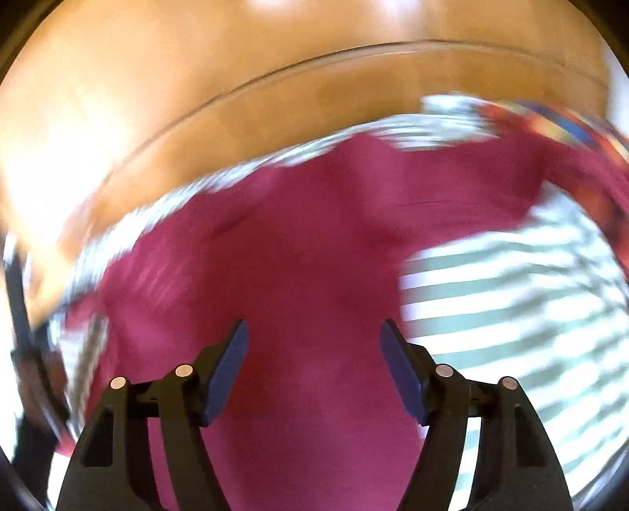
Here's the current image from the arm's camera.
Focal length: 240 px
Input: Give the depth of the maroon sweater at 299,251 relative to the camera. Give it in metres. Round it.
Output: 0.22 metres
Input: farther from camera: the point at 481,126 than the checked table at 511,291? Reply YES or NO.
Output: YES
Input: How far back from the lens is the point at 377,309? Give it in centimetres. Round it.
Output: 17 centimetres
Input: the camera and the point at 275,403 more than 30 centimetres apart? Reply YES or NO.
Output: NO
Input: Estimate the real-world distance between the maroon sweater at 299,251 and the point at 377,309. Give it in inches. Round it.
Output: 4 inches
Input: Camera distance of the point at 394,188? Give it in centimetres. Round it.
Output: 23 centimetres
